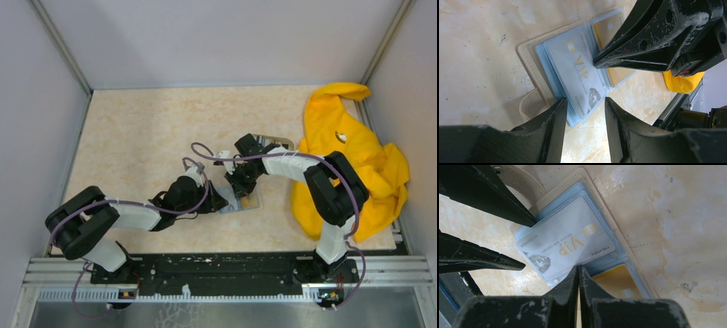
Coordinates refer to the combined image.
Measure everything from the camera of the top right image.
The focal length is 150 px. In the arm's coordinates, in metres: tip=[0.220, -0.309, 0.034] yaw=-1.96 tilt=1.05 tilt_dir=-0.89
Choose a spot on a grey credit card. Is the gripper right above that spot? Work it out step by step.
Grey credit card: at (578, 73)
Going straight down, the gripper lands at: (578, 99)
Offset right in the picture: about 0.000 m
Offset up in the picture: about 0.028 m
Picture right, in the arm's axes = (cos(yaw), sin(yaw)) = (cos(-1.96), sin(-1.96)) = (-0.379, -0.925)
Picture up, in the arm's axes = (-sin(yaw), cos(yaw)) = (0.925, -0.379)
Move = offset right * picture right + offset up * picture up = 0.000 * (-0.379, -0.925) + 0.028 * (0.925, -0.379) = (0.026, -0.011) m
Goal = tip + move = (0.220, -0.309) + (0.026, -0.011) = (0.246, -0.320) m
Distance to move = sqrt(0.026^2 + (-0.011)^2) = 0.028 m
Lined up (within 0.02 m)? 0.028 >= 0.02, so no
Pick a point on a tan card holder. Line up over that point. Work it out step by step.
Tan card holder: at (528, 57)
Going straight down, the gripper lands at: (578, 99)
Offset right in the picture: about -0.051 m
Offset up in the picture: about 0.040 m
Picture right, in the arm's axes = (cos(yaw), sin(yaw)) = (cos(-1.96), sin(-1.96)) = (-0.379, -0.925)
Picture up, in the arm's axes = (-sin(yaw), cos(yaw)) = (0.925, -0.379)
Move = offset right * picture right + offset up * picture up = -0.051 * (-0.379, -0.925) + 0.040 * (0.925, -0.379) = (0.056, 0.032) m
Goal = tip + move = (0.220, -0.309) + (0.056, 0.032) = (0.276, -0.277) m
Distance to move = sqrt(0.056^2 + 0.032^2) = 0.064 m
Already lined up (within 0.02 m)? 0.064 >= 0.02, so no
